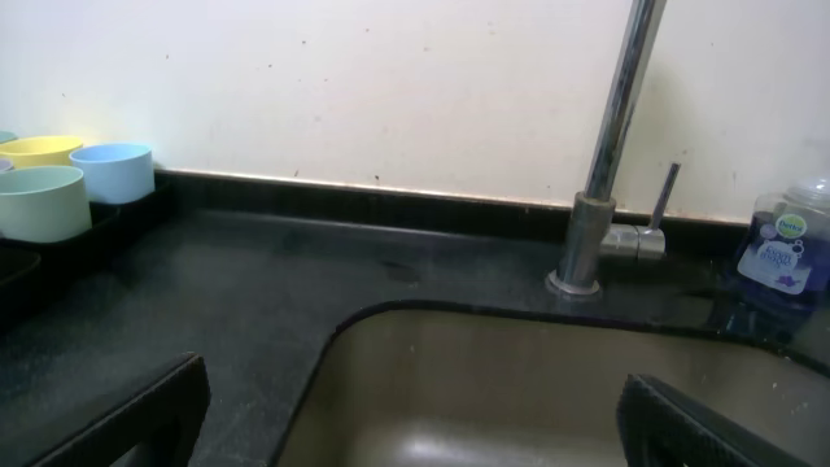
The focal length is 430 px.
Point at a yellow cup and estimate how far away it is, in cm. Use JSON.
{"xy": [35, 151], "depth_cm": 49.5}
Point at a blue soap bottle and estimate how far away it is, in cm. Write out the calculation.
Pixel: (782, 258)
Opposite edges: (781, 193), (781, 309)
Size in the image = 309 − 193 = 116 px
Actual size ≈ 12.1 cm
Depth = focal length × actual size / size in the image = 430 × 12.1 / 116 = 44.9 cm
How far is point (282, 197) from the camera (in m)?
0.53
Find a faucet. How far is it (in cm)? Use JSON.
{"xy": [598, 238], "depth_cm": 40.7}
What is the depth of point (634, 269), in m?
0.49
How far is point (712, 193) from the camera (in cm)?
50.3
